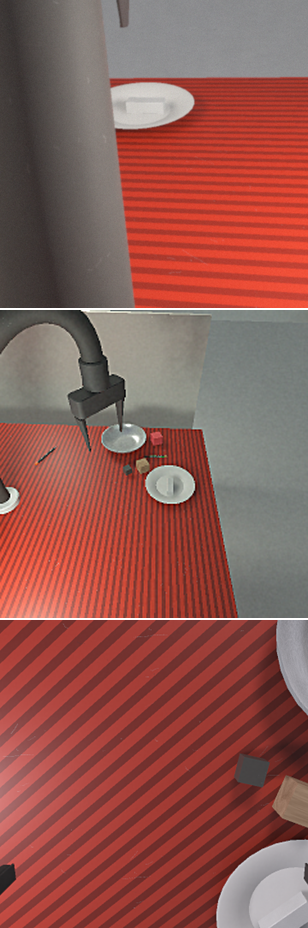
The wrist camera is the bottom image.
What is the distance that the fingertips are from the plate at column 285, row 881? Answer in a sentence.
Answer: That's about 24.6 cm.
Which direction and how far sideways to align the fingertips with the block at column 252, row 769? Answer in a sentence.
Answer: My estimate is 6.7 cm right.
The block at column 252, row 769 — how far ahead of the fingertips along the approach axis? Tell me briefly.
Answer: Approximately 16.7 cm.
in gripper frame, up/down to the block at column 252, row 769? Tell me briefly.
Answer: Looks like 0.5 cm up.
